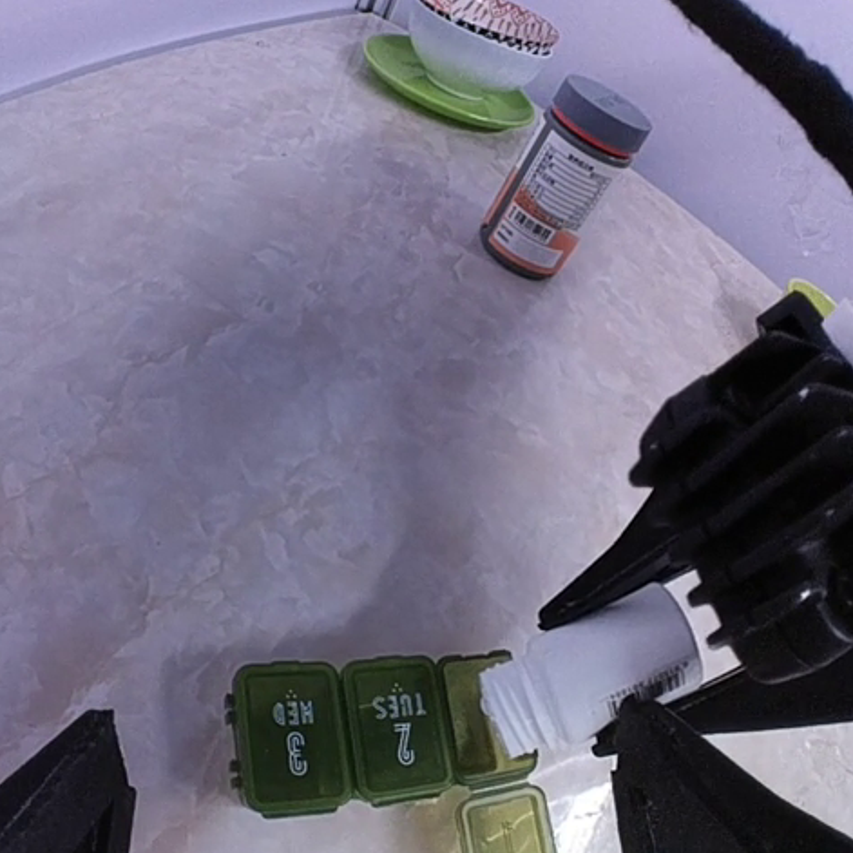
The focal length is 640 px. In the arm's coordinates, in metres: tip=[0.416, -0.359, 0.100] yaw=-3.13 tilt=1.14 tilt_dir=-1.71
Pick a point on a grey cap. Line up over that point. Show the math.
Grey cap: pixel (587, 105)
Going straight down, the gripper lands at: (290, 783)
Gap right in the picture ≈ 0.109 m
Gap up in the picture ≈ 0.268 m
Picture right, in the arm's axes = (cos(yaw), sin(yaw)) = (cos(-3.13), sin(-3.13)) = (-1.000, -0.012)
Picture up, in the arm's axes = (-sin(yaw), cos(yaw)) = (0.012, -1.000)
Move = gap right × picture right + gap up × picture up = 0.109 × (-1.000, -0.012) + 0.268 × (0.012, -1.000) = (-0.106, -0.269) m
Goal = tip + move = (0.416, -0.359) + (-0.106, -0.269) = (0.310, -0.628) m
Distance to move = √((-0.106)² + (-0.269)²) = 0.289 m
Lined up before moving (within 0.02 m)? 0.289 ≥ 0.02, so no
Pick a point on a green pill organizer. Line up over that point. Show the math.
Green pill organizer: pixel (390, 730)
Going straight down, the gripper lands at: (290, 783)
Gap right in the picture ≈ 0.027 m
Gap up in the picture ≈ 0.016 m
Picture right, in the arm's axes = (cos(yaw), sin(yaw)) = (cos(-3.13), sin(-3.13)) = (-1.000, -0.012)
Picture up, in the arm's axes = (-sin(yaw), cos(yaw)) = (0.012, -1.000)
Move = gap right × picture right + gap up × picture up = 0.027 × (-1.000, -0.012) + 0.016 × (0.012, -1.000) = (-0.027, -0.016) m
Goal = tip + move = (0.416, -0.359) + (-0.027, -0.016) = (0.389, -0.375) m
Distance to move = √((-0.027)² + (-0.016)²) = 0.031 m
Lined up before moving (within 0.02 m)? 0.031 ≥ 0.02, so no
